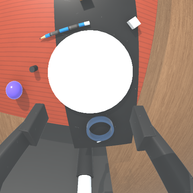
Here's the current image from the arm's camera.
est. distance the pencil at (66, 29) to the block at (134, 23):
7.1in.
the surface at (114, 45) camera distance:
11.1in.
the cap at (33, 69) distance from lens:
11.3in.
